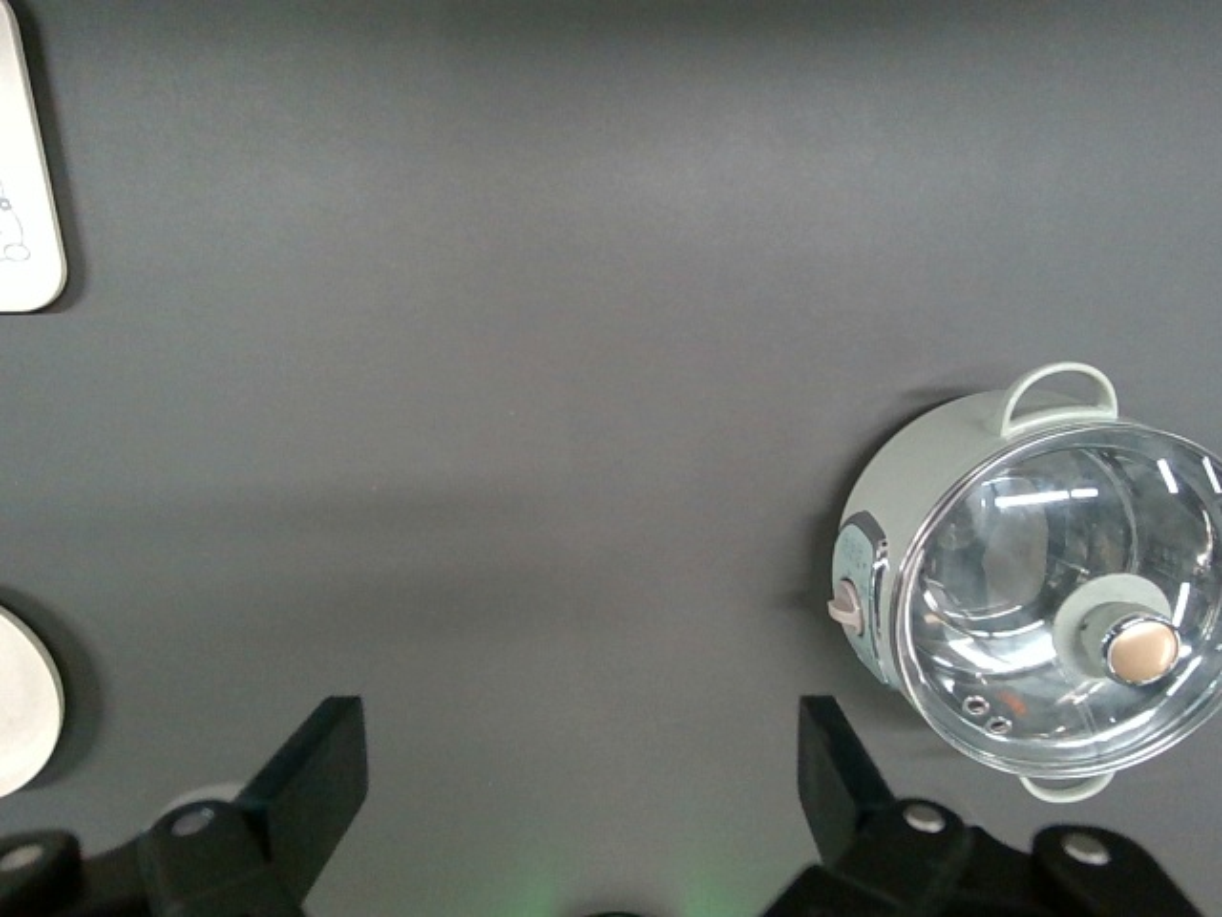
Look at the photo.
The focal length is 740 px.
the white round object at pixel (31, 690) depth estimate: 59.9 centimeters
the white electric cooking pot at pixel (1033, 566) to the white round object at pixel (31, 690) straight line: 80.2 centimeters
